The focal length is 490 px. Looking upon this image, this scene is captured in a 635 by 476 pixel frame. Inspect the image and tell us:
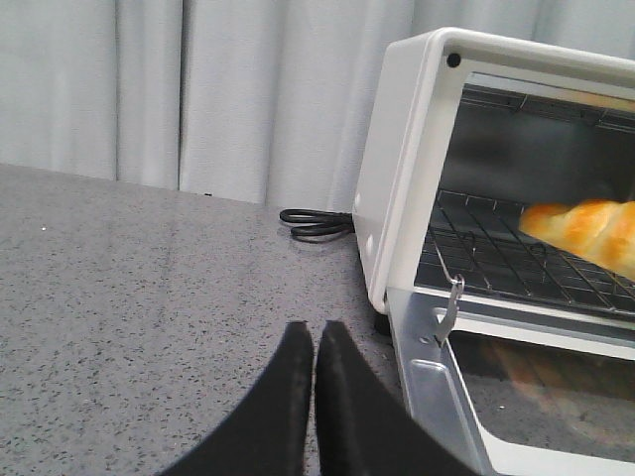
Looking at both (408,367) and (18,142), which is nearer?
(408,367)

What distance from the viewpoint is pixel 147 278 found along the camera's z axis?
0.366m

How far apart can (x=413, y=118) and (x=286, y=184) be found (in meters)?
0.332

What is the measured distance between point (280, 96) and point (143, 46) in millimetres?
157

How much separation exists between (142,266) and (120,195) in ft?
0.590

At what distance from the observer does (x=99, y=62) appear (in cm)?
54.0

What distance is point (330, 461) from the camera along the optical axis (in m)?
0.079

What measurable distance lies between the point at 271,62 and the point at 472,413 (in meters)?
0.438

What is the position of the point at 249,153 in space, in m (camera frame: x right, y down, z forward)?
(-0.081, -0.074, 0.575)

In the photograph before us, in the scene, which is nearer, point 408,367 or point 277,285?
point 408,367

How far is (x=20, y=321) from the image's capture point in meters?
0.290

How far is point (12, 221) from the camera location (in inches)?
16.89

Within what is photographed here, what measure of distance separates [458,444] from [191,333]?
0.574ft

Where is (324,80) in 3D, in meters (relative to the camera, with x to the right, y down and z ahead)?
(0.008, -0.155, 0.560)

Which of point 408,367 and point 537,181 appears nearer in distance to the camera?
point 408,367

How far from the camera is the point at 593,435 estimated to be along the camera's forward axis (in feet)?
0.880

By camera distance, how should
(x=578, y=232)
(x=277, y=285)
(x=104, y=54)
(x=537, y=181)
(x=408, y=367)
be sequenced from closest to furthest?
1. (x=408, y=367)
2. (x=578, y=232)
3. (x=277, y=285)
4. (x=537, y=181)
5. (x=104, y=54)

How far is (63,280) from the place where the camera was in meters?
0.345

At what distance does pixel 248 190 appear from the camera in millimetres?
590

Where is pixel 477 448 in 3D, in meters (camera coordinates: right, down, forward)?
(0.064, 0.093, 0.196)

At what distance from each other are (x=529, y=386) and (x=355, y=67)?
381mm

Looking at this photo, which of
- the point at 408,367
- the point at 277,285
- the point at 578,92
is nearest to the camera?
the point at 408,367

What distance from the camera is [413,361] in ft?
0.800
